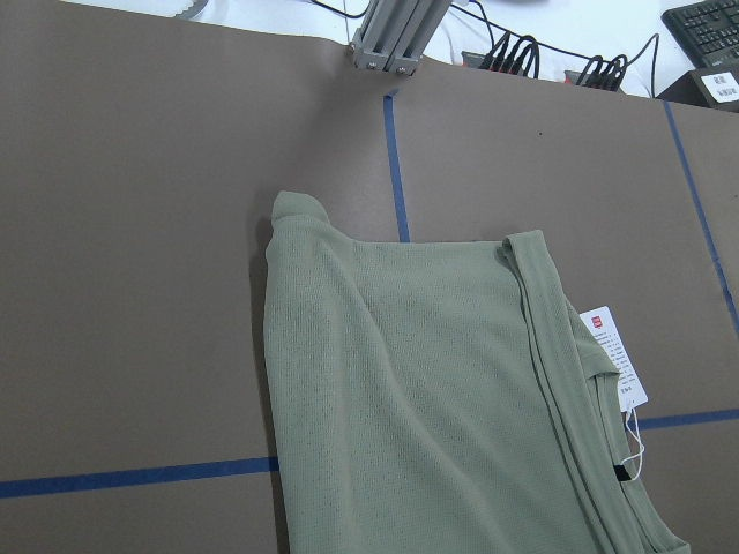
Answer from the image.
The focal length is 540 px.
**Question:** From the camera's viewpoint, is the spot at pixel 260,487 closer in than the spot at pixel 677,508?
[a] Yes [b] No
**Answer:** a

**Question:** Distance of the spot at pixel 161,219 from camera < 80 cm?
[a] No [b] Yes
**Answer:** b

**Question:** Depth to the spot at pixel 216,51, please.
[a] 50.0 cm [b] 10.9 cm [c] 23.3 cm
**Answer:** a

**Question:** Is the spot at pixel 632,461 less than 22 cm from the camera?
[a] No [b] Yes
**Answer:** a

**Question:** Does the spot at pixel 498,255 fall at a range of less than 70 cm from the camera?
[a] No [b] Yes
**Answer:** b

